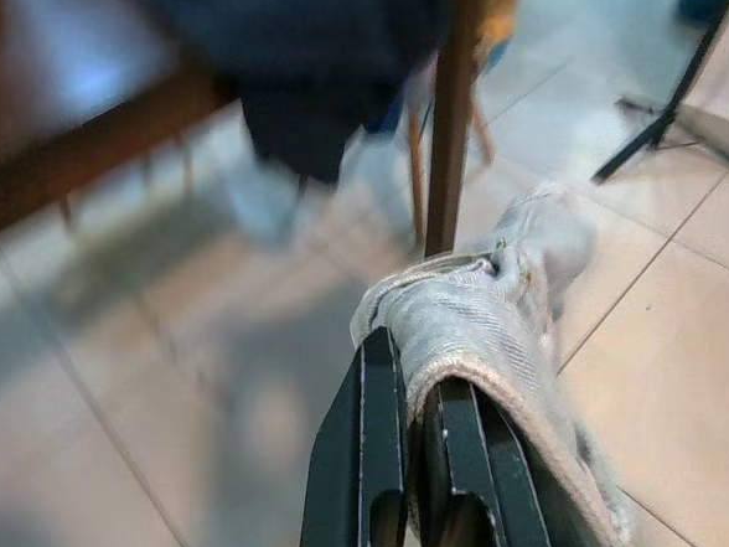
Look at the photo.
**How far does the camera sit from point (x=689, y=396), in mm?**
about 851 mm

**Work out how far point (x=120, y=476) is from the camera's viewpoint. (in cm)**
about 88.6 cm

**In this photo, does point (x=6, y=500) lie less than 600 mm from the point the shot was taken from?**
no

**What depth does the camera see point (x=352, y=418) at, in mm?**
about 78 mm

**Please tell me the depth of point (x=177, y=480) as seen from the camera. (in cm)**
about 87.3 cm

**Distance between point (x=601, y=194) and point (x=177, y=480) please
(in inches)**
about 42.1 in

